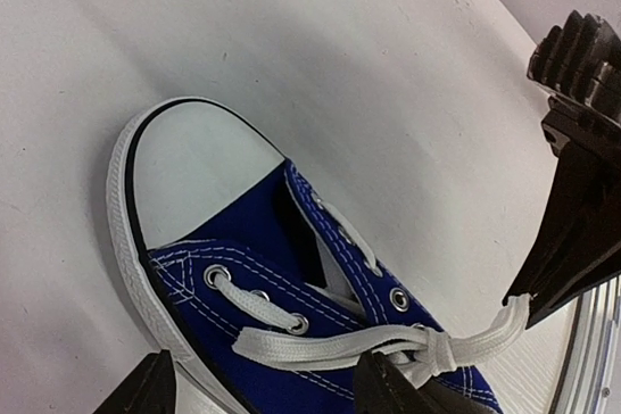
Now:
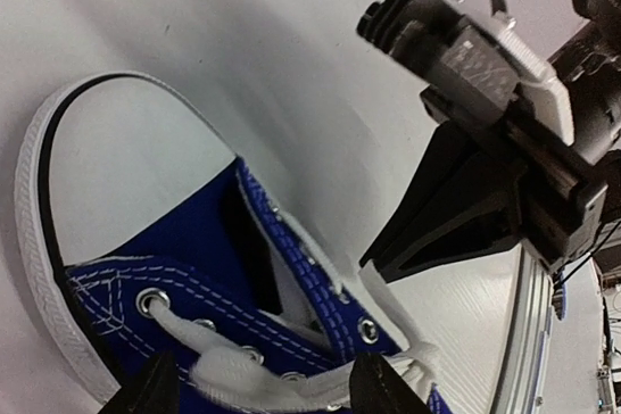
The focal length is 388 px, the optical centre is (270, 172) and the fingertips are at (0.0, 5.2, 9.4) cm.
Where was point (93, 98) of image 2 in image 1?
[166, 119]
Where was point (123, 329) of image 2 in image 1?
[193, 299]
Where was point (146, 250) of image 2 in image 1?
[211, 235]
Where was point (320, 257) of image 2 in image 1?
[356, 238]
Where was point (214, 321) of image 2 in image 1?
[267, 292]
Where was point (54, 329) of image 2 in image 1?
[138, 301]
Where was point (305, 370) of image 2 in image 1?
[343, 334]
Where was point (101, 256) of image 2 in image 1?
[176, 240]
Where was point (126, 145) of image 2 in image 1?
[193, 154]
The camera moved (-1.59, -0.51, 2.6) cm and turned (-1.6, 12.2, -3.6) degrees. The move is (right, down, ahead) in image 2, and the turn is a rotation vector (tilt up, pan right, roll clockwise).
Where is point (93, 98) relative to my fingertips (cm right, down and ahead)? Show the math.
In image 1: (166, 119)
Lens distortion: too large to triangulate
Estimated depth: about 10.6 cm
Right of the camera: about -5.2 cm
Down from the camera: about -2.2 cm
Offset = (right, down, depth) - fingertips = (-5.2, -2.2, 10.6) - (0.0, 5.2, 9.4) = (-5.2, -7.4, 1.2) cm
Would the fingertips close on that exact spot? no
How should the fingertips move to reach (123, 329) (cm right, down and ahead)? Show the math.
In image 1: (193, 299)
Lens distortion: too large to triangulate
Estimated depth: about 9.7 cm
Right of the camera: about -4.1 cm
Down from the camera: about 4.4 cm
Offset = (right, down, depth) - fingertips = (-4.1, 4.4, 9.7) - (0.0, 5.2, 9.4) = (-4.1, -0.8, 0.3) cm
Would the fingertips close on that exact spot? maybe
